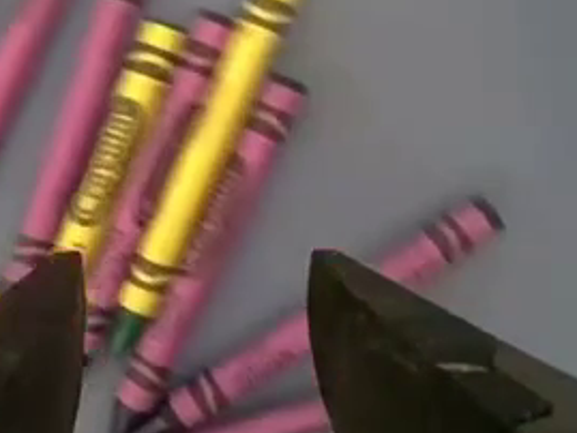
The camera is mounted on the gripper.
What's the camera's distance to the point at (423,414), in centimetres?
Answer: 8.2 centimetres
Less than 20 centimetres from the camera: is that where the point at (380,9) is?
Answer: yes
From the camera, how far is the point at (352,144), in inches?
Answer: 6.1 inches
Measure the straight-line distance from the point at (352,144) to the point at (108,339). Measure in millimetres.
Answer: 68 millimetres
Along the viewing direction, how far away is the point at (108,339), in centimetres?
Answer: 15.3 centimetres
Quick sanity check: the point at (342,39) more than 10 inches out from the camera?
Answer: no
